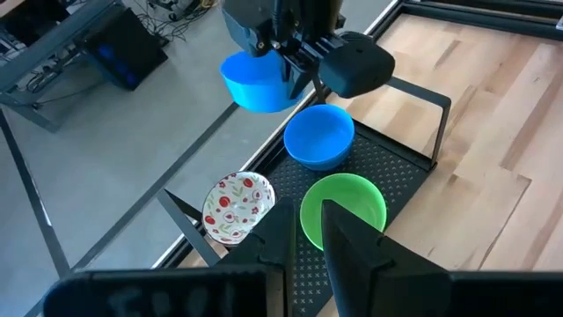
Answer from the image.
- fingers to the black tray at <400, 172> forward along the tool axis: 326 millimetres.
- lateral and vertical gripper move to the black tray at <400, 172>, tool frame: 176 millimetres right / 116 millimetres down.
